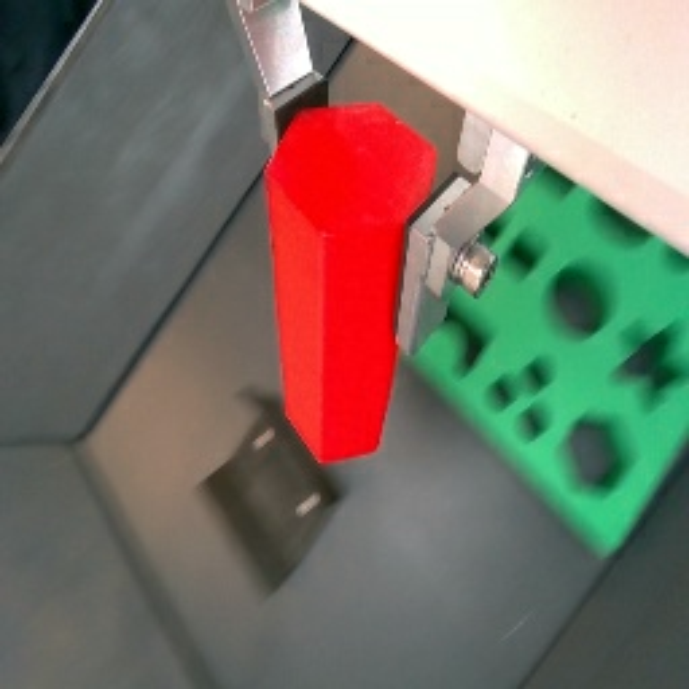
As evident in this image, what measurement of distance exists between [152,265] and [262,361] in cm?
16.8

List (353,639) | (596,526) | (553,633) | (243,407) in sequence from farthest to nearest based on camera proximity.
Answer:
(243,407) → (353,639) → (553,633) → (596,526)

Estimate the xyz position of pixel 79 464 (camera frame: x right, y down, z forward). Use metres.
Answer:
(-0.332, 0.116, 0.538)

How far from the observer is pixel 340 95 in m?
0.53

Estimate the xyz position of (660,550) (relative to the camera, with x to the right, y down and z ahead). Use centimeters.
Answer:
(27.5, 13.1, 35.3)

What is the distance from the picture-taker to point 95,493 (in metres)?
0.52

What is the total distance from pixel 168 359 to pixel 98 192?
0.549ft

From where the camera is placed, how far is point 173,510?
0.50m

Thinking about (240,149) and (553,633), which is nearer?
(553,633)

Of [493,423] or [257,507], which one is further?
[257,507]

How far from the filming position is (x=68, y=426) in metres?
0.54

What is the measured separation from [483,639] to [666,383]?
24.4cm

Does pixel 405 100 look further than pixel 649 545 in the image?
Yes

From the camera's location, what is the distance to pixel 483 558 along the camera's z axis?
0.41 meters

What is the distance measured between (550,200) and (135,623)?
54.6 cm

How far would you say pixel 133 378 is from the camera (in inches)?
21.39

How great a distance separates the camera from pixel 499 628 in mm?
396

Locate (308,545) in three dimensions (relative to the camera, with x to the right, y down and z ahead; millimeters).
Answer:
(-31, 161, 448)

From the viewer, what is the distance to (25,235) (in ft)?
1.56

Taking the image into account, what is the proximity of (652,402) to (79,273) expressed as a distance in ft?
1.99

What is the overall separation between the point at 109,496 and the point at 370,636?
348 millimetres

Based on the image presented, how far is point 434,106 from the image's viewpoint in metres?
0.49

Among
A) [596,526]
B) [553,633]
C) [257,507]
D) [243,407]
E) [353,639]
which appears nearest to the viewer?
[596,526]
